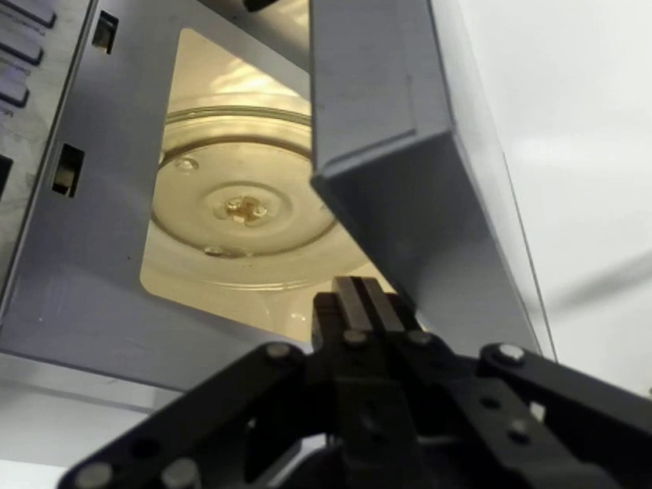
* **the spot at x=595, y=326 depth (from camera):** 837 mm
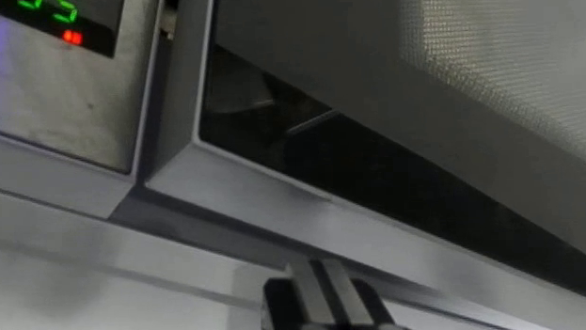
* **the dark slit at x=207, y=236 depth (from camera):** 179 mm
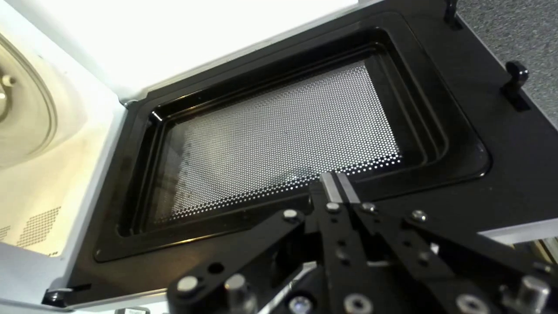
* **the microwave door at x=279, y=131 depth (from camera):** 278 mm
